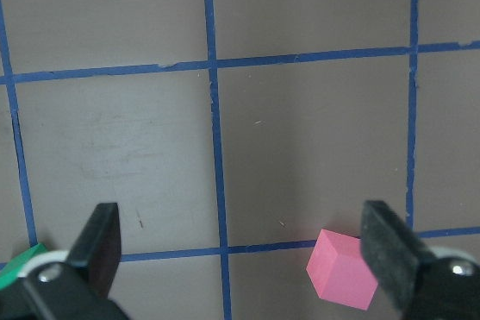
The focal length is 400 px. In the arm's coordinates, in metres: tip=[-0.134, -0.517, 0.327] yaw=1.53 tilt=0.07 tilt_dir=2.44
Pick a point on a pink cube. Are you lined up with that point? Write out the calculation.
Pink cube: at (343, 279)
Going straight down, the gripper lands at: (215, 103)
Offset right in the image ≈ 0.140 m
Offset up in the image ≈ -0.195 m
Image right, in the arm's axes = (cos(yaw), sin(yaw)) = (cos(1.53), sin(1.53)) = (0.041, 0.999)
Image up, in the arm's axes = (-sin(yaw), cos(yaw)) = (-0.999, 0.041)
Move = offset right × image right + offset up × image up = 0.140 × (0.041, 0.999) + (-0.195) × (-0.999, 0.041) = (0.201, 0.132) m
Goal = tip + move = (-0.134, -0.517) + (0.201, 0.132) = (0.067, -0.385) m
Distance to move = √(0.201² + 0.132²) = 0.240 m
Lined up (within 0.02 m)? 0.240 ≥ 0.02, so no
